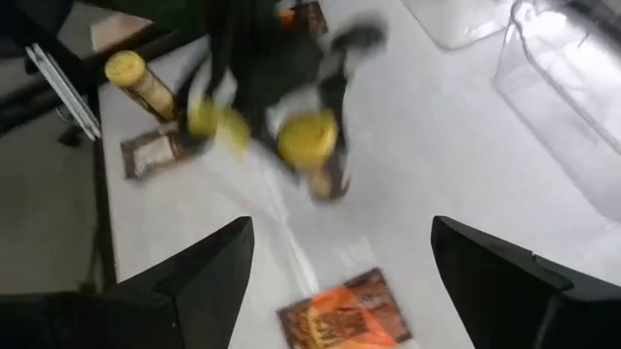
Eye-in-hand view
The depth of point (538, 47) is 430 millimeters.
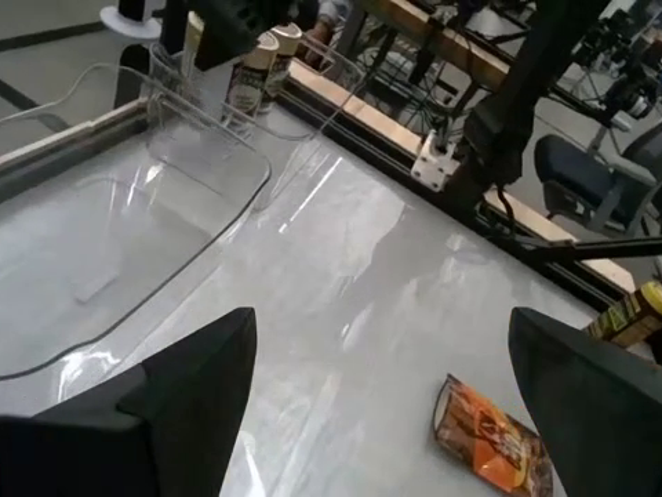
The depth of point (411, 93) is 2623 millimeters.
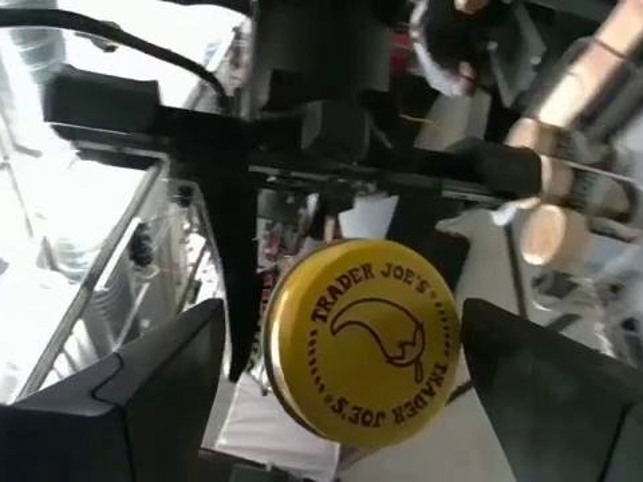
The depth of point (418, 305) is 99 millimeters.
